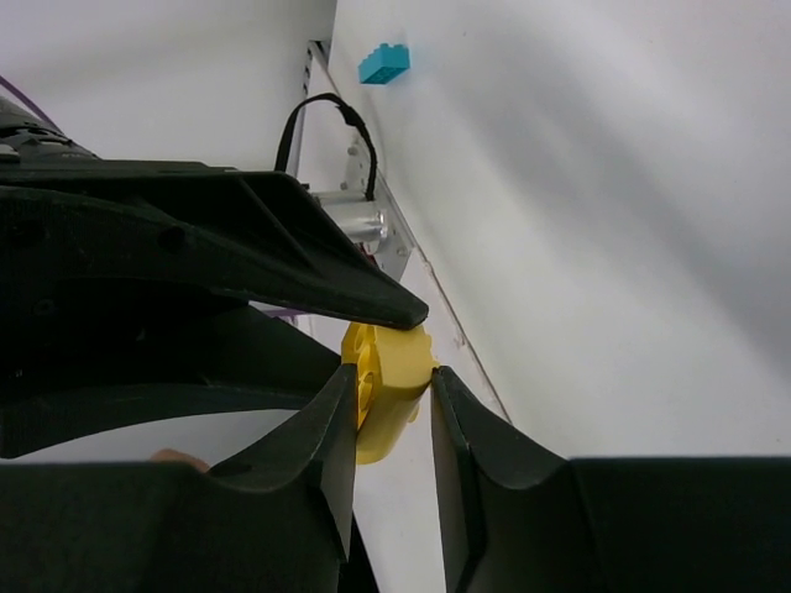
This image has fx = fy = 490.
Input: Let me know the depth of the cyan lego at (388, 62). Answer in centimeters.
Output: 48.8
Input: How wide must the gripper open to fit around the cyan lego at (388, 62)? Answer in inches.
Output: 1.3
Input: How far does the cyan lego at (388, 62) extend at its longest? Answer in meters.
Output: 0.061
